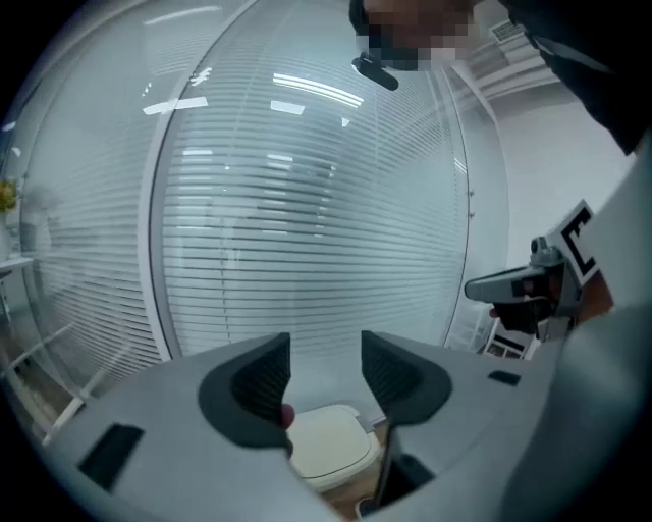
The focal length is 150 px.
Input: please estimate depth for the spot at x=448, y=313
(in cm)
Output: 56.3 centimetres.
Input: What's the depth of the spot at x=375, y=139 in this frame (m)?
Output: 0.312 metres.
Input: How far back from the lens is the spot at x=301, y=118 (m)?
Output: 0.257 metres.
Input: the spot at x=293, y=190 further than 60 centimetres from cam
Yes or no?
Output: No.
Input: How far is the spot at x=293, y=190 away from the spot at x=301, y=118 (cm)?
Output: 16.6 centimetres.
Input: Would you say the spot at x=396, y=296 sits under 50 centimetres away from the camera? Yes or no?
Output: Yes.
